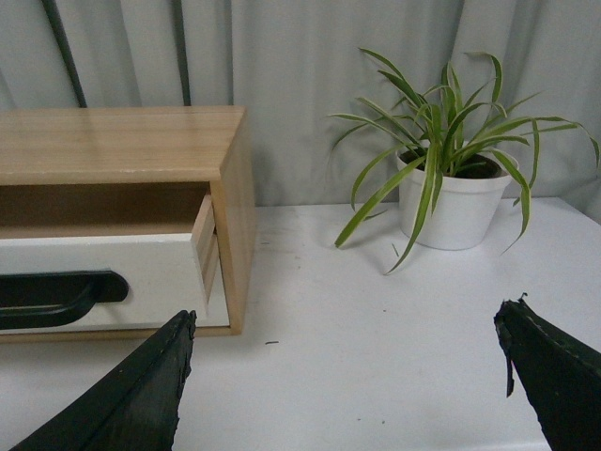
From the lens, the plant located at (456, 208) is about fifty-three centimetres away.
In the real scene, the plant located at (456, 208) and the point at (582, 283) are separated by twenty centimetres, point to point.
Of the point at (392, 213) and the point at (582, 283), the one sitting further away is the point at (392, 213).
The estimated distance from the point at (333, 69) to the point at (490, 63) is twenty-four centimetres.
